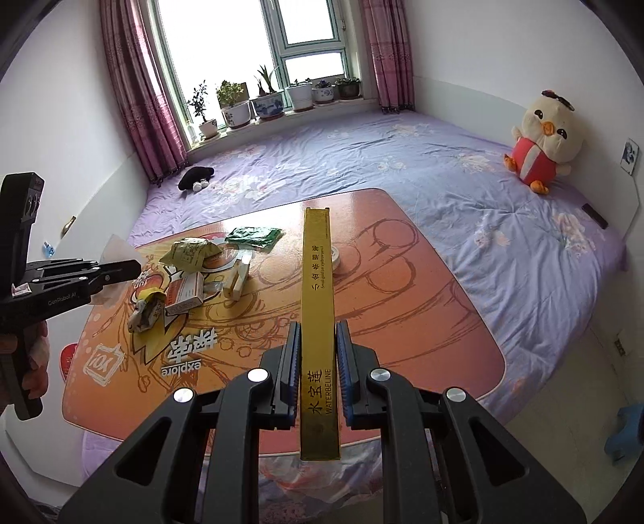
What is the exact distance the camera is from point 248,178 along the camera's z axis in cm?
119.8

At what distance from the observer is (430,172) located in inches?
37.51

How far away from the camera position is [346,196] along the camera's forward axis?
427mm

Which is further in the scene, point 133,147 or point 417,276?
point 133,147

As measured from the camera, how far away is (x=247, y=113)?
1.486m

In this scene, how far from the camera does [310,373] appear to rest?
0.098m

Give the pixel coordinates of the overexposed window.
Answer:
(257, 44)

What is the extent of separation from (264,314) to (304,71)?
2010 mm

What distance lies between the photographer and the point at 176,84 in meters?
1.206

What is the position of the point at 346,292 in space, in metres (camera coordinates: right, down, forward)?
(0.027, 0.030, 0.266)

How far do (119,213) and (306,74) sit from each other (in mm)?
1656

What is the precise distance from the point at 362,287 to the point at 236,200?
0.940 meters

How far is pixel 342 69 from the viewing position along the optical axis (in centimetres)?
158.5

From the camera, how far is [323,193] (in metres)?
0.958

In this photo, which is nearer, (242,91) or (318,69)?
(242,91)

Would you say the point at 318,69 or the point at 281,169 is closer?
the point at 281,169

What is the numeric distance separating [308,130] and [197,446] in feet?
5.954

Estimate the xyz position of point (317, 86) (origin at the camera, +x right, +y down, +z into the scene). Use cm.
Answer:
(-3.1, -134.0, 151.0)
